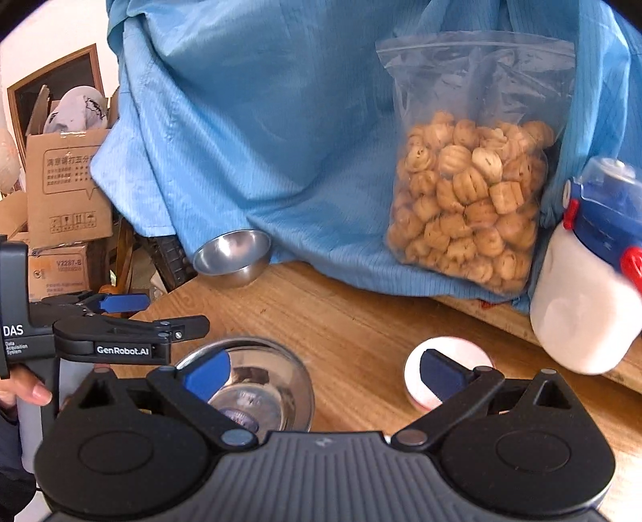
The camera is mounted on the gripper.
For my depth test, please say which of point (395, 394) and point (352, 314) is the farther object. point (352, 314)
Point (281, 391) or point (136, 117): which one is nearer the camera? point (281, 391)
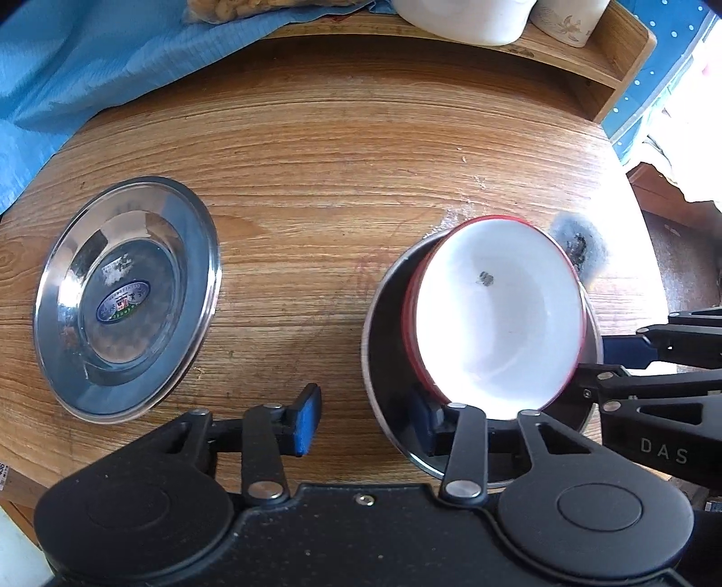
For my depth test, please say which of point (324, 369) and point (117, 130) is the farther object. point (117, 130)
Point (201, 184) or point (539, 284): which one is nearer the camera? point (539, 284)
